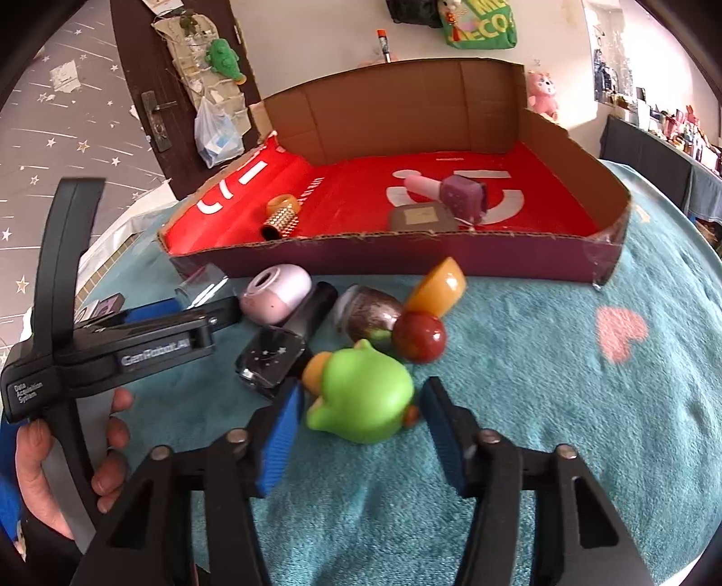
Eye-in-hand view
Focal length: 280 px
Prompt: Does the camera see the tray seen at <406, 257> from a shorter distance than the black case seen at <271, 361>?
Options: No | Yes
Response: No

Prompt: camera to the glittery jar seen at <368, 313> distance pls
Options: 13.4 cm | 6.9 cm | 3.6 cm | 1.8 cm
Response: 13.4 cm

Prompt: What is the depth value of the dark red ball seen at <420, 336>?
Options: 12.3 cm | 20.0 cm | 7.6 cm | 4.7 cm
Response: 12.3 cm

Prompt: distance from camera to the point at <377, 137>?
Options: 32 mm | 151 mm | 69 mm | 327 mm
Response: 327 mm

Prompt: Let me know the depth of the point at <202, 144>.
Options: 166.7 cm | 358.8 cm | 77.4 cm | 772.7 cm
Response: 77.4 cm

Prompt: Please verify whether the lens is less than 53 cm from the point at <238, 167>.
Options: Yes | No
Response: Yes

